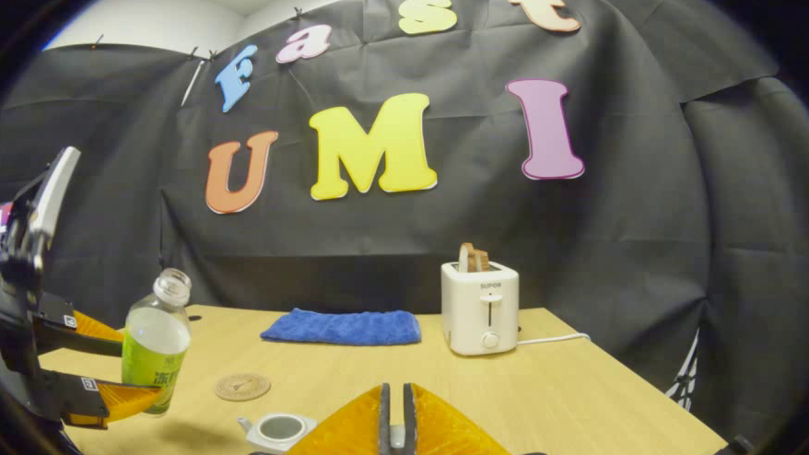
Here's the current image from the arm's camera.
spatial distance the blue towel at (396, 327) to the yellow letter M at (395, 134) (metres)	0.56
